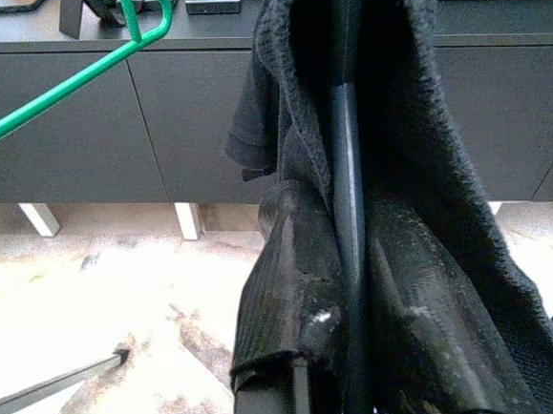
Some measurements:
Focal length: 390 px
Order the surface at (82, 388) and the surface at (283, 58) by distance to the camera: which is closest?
surface at (283, 58)
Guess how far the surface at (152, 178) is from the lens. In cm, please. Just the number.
76
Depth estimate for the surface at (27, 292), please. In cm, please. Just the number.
92
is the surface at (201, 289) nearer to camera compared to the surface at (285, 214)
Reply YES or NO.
NO
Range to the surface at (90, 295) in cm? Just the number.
91
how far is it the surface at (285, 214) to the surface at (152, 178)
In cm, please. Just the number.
73
